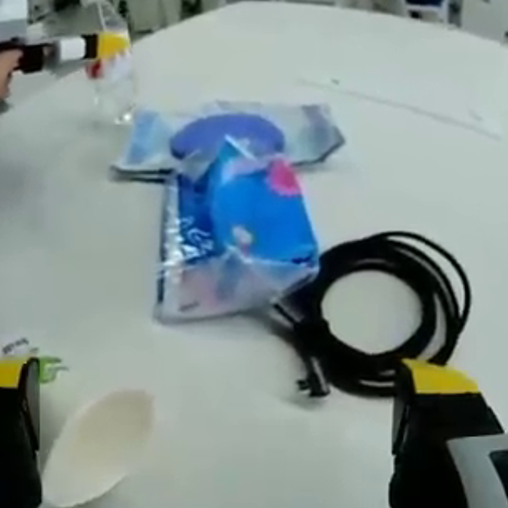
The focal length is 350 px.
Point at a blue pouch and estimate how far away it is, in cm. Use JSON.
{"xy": [254, 261], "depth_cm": 18.3}
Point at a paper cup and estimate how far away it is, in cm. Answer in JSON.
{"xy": [80, 465], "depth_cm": 11.8}
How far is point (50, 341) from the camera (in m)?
0.208
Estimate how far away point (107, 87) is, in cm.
38.8
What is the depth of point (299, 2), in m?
2.256
